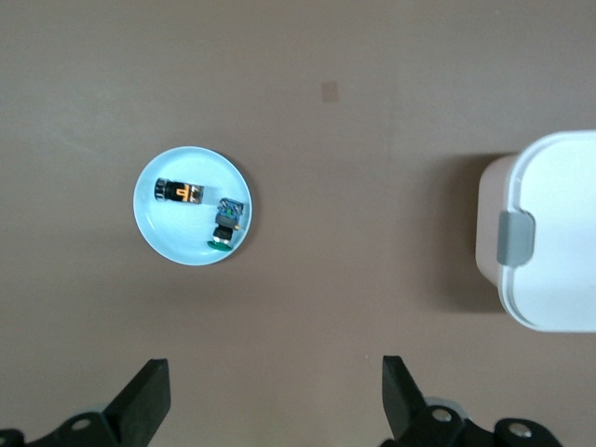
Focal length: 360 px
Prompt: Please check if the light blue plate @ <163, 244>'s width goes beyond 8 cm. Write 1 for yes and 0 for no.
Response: 1

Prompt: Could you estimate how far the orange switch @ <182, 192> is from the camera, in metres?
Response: Around 0.534 m.

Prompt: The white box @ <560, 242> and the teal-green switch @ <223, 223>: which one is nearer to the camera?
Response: The white box.

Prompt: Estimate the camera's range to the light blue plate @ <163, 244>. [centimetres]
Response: Around 58.1 cm.

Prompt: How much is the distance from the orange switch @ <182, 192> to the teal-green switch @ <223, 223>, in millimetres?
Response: Around 77 mm.

